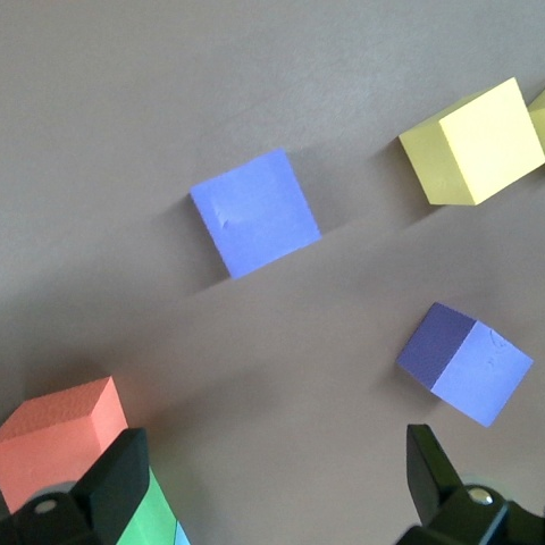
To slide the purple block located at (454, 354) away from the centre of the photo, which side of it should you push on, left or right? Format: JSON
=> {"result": "left"}
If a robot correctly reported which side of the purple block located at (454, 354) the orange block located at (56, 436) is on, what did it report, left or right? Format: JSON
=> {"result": "left"}
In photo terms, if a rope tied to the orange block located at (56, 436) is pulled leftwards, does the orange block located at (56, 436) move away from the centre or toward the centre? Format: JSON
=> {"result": "away from the centre"}
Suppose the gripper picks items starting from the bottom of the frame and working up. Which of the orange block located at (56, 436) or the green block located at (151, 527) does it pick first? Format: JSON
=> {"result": "the green block"}
